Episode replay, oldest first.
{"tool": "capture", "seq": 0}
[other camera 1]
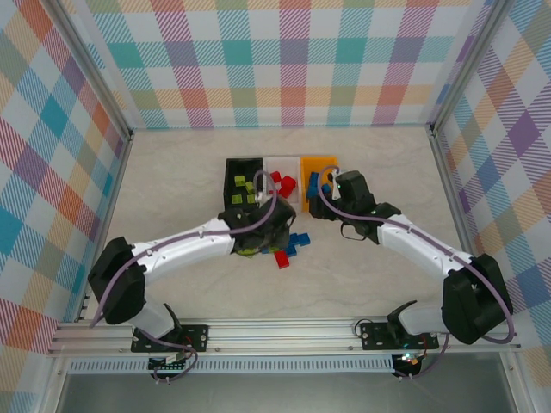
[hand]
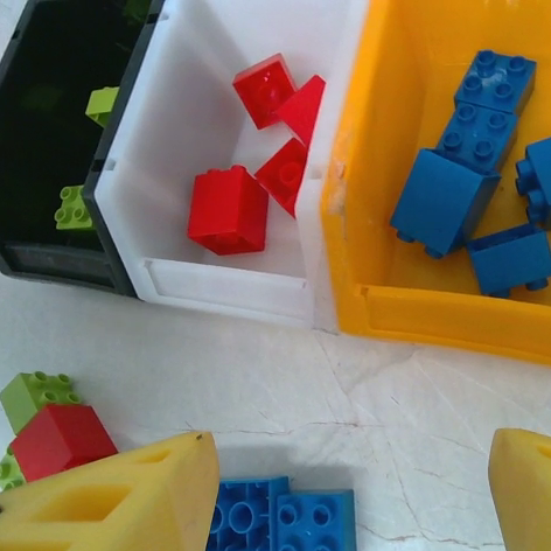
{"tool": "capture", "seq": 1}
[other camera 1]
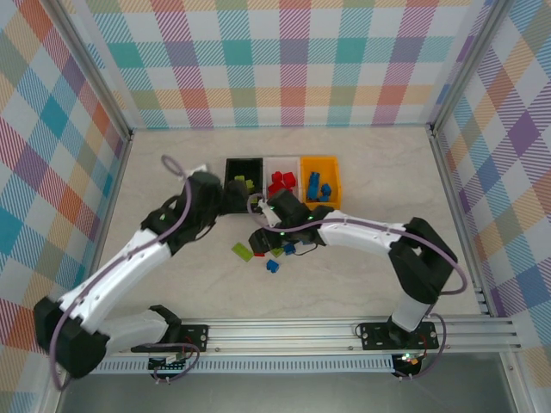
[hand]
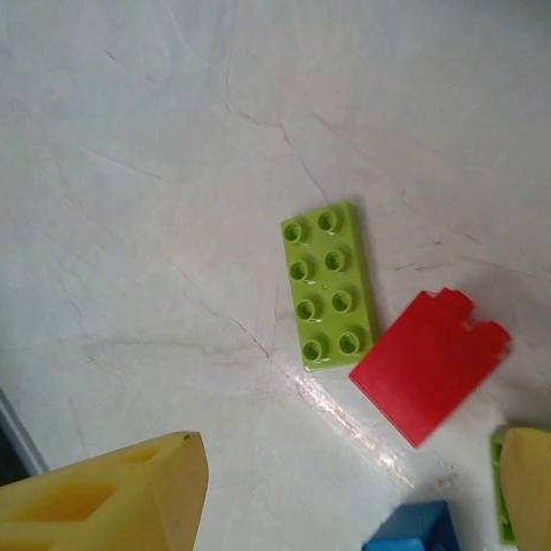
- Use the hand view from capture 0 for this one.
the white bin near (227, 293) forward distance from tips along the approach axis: 0.134 m.
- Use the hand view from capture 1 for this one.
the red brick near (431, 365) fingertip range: 0.054 m.
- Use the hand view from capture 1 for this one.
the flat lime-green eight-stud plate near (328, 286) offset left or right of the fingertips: 0.008 m left.
